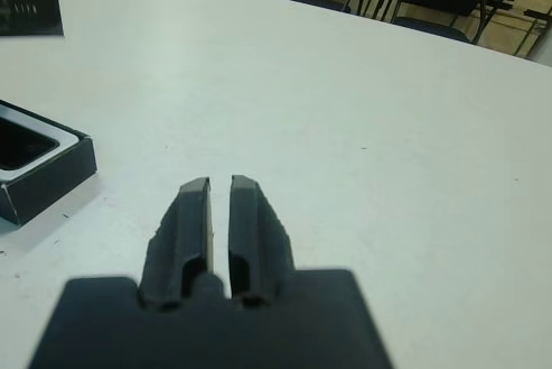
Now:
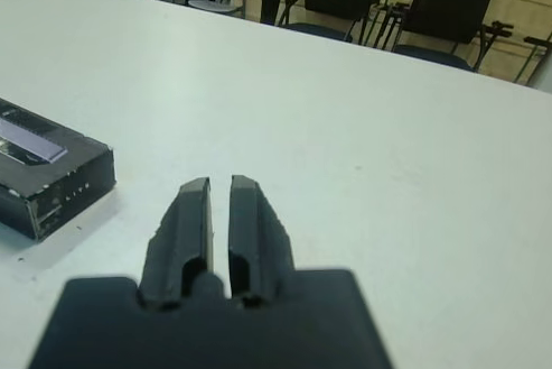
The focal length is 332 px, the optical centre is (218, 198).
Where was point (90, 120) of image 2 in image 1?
[75, 98]
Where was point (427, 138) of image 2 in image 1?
[429, 115]
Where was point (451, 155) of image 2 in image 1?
[454, 133]
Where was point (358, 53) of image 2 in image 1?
[359, 25]
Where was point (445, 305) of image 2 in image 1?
[449, 292]
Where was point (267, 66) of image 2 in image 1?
[263, 39]
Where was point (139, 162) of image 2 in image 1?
[128, 143]
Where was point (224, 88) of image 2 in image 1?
[218, 62]
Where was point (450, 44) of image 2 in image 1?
[450, 16]
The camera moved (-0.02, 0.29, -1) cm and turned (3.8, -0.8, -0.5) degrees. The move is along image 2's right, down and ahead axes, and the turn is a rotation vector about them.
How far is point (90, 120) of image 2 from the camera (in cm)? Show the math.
Same point in image 1: (75, 98)
Lens distortion: small
With the camera's turn undone = (75, 98) rotated by (-3.8, 0.8, 0.5) degrees = (84, 121)
Shift in x = 84 - 90 = -6 px, too small to triangulate
Depth by eye ≈ 25.3 cm
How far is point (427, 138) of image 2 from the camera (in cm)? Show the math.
Same point in image 1: (429, 115)
Lens distortion: small
With the camera's turn undone = (429, 115) rotated by (-3.8, 0.8, 0.5) degrees = (433, 139)
Shift in x = 433 - 427 = 6 px, too small to triangulate
Depth by eye ≈ 29.0 cm
